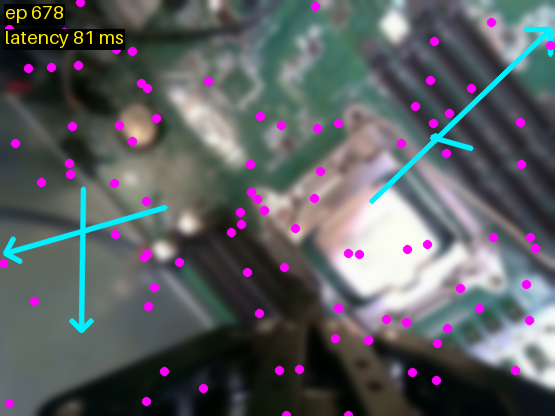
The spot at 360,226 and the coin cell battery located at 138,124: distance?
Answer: 0.115 m or so.
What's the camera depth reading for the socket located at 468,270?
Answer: I'd estimate 0.145 m.
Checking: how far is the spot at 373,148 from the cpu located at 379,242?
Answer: 0.041 m or so.
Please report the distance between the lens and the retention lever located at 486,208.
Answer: It's 0.120 m away.
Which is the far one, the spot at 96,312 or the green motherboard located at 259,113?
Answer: The green motherboard located at 259,113 is deeper.
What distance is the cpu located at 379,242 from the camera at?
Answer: The cpu located at 379,242 sits about 0.149 m away.
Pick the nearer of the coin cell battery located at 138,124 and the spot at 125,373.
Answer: the spot at 125,373
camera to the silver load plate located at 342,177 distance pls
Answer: Somewhere near 0.147 m.
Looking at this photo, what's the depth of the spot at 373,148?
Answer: It's roughly 0.141 m from the lens.
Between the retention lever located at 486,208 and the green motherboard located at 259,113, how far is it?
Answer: It's about 0.100 m.
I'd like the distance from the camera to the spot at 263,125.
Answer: Approximately 0.156 m.
